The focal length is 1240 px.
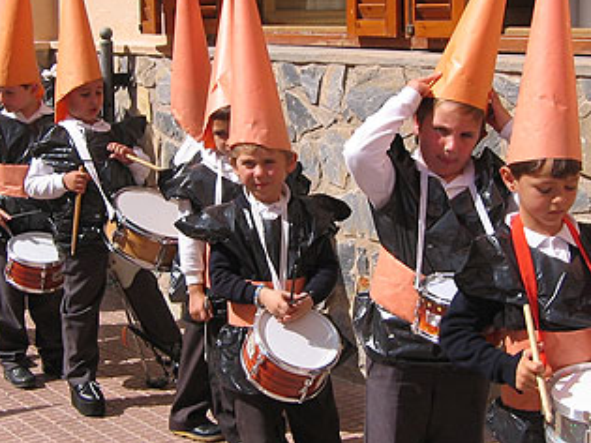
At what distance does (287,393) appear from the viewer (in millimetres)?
4191

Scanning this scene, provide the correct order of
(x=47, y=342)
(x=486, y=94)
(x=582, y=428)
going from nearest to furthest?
(x=582, y=428) < (x=486, y=94) < (x=47, y=342)

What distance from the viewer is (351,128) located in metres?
6.17

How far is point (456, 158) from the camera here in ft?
12.7

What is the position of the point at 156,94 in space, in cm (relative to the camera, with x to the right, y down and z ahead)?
(-87, -80, 776)

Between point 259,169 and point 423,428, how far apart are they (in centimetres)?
106

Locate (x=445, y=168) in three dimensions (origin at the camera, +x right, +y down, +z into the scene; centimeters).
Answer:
(47, -17, 389)

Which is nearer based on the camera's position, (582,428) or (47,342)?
(582,428)

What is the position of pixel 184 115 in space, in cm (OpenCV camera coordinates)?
(-54, -52, 602)

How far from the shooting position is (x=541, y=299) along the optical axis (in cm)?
332

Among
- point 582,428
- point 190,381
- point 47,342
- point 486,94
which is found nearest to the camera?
point 582,428

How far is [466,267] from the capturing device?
338 cm

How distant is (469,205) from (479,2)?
0.64 m

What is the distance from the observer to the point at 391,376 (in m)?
3.99

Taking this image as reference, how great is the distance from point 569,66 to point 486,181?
2.30 ft

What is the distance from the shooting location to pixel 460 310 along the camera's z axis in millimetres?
3441

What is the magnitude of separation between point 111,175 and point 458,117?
2.64 metres

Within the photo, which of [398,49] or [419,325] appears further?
[398,49]

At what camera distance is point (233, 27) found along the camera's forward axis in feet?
14.7

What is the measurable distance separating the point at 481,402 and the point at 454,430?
0.14 meters

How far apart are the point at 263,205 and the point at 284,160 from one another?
18cm

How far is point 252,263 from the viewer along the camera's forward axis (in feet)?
14.5
